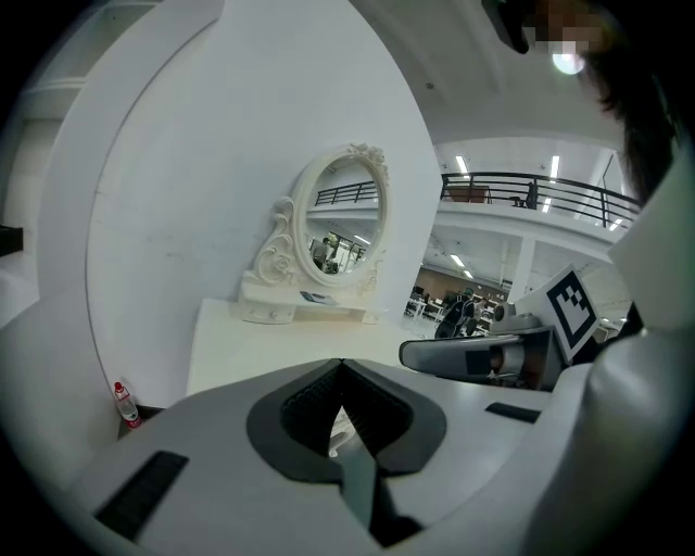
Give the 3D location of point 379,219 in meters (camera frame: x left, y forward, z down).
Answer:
(-0.187, 0.832, -0.309)

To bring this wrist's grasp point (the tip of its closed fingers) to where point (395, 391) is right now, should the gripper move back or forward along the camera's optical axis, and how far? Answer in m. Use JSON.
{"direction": "back", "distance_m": 0.047}

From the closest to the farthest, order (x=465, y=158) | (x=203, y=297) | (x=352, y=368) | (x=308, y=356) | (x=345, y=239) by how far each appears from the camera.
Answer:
(x=352, y=368)
(x=308, y=356)
(x=203, y=297)
(x=345, y=239)
(x=465, y=158)

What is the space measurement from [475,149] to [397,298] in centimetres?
426.7

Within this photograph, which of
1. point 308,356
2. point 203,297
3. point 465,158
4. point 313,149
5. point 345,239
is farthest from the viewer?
point 465,158

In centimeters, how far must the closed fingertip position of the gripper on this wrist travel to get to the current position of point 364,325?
69.3

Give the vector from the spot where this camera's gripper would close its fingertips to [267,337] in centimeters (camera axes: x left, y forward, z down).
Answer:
(22.3, 31.1, 11.3)

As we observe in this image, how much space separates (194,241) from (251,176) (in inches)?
11.29

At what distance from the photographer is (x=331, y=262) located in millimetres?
742

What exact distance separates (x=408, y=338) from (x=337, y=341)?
44.9cm

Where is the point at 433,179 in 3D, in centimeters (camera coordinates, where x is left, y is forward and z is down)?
(-73.5, 113.0, -80.9)

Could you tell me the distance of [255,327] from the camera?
44.0cm

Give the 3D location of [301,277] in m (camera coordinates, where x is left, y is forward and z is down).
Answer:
(0.171, 0.640, -0.002)

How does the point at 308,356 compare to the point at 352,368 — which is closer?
the point at 352,368

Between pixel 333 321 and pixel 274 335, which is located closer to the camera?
pixel 274 335

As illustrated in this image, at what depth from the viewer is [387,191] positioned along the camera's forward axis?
0.76m

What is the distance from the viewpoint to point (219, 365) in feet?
0.84

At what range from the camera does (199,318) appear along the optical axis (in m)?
0.36

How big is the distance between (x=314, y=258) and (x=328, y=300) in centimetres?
18.2

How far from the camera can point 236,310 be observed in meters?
0.49

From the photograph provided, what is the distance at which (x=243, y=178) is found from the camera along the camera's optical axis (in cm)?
45.0

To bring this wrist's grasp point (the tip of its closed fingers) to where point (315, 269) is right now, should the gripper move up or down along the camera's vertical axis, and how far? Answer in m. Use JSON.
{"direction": "up", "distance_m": 0.087}

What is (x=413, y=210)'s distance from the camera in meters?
1.02

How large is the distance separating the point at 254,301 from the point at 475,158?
5.03m

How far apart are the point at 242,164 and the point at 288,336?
1.914 ft

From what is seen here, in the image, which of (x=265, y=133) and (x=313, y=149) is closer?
(x=265, y=133)

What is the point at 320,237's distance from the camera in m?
0.68
